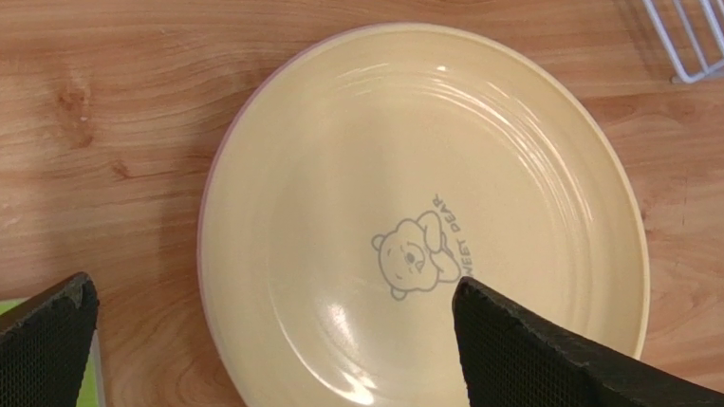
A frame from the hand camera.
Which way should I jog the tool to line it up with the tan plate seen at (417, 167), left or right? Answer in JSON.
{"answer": "right"}
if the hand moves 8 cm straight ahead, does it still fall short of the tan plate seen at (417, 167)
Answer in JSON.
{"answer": true}
